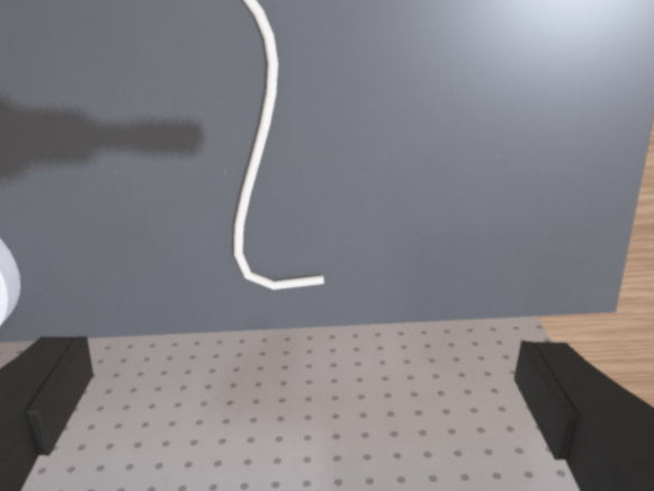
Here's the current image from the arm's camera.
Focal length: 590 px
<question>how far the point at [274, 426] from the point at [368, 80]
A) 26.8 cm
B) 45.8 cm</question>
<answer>A</answer>
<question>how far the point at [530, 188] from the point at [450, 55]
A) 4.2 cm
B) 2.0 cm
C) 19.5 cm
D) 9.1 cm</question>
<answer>D</answer>
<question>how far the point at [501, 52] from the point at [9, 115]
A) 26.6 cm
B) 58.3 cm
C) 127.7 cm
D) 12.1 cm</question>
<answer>A</answer>
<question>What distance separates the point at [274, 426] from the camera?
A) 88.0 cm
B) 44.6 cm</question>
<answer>B</answer>
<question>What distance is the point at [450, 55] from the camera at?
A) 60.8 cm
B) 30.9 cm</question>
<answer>B</answer>
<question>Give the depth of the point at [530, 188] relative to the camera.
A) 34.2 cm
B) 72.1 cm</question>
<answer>A</answer>
